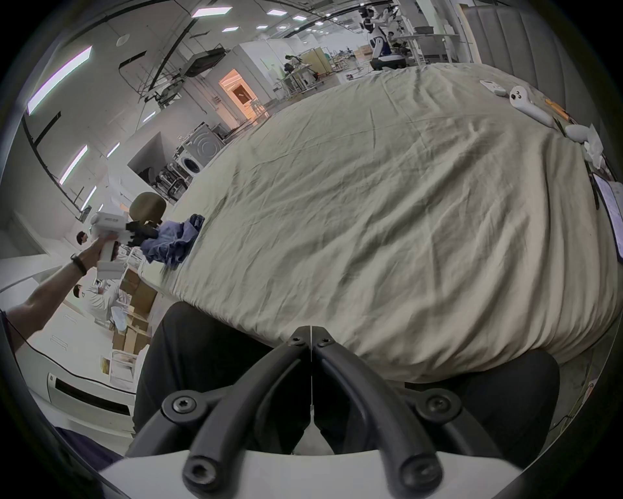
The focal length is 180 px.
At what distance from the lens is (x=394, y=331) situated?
126 mm

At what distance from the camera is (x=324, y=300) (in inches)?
6.61

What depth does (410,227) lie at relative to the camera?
165mm

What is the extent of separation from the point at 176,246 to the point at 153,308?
1.975 m

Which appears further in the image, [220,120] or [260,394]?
[220,120]

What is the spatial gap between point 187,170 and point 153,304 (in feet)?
7.170

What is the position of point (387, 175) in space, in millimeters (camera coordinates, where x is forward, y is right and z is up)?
(215, 99, 96)

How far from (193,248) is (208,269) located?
13.6cm

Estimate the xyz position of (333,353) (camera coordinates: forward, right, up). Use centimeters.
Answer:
(7.7, 1.0, -4.9)

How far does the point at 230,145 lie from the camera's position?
1046mm

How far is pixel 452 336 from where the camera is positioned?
0.328ft

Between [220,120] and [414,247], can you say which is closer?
[414,247]

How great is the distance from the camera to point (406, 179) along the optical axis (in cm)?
19.7

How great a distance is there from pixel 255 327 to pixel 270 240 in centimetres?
11.8

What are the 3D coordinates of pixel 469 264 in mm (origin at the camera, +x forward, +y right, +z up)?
(118, 133, -13)

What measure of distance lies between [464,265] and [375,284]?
0.082m

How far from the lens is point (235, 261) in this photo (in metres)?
0.267

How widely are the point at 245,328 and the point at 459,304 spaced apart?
22.1 cm

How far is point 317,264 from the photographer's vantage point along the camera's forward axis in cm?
19.3

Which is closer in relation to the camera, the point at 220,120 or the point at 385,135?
the point at 385,135

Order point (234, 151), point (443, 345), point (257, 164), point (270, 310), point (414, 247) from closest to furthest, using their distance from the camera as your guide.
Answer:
point (443, 345) → point (414, 247) → point (270, 310) → point (257, 164) → point (234, 151)

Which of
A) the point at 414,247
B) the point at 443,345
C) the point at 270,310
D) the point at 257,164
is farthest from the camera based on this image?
the point at 257,164

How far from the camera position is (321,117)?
456 mm
